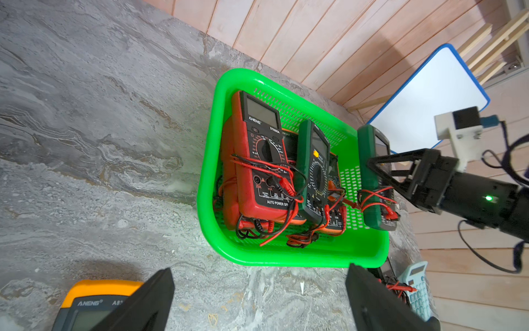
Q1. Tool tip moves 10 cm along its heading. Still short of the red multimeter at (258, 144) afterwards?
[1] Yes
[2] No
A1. 1

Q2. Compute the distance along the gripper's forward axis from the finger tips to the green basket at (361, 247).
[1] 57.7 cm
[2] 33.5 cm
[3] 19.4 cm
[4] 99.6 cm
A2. 3

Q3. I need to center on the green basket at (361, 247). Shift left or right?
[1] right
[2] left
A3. 1

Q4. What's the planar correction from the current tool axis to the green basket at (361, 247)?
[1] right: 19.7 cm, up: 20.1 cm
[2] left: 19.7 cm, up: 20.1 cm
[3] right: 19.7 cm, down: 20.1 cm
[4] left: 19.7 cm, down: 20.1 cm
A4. 3

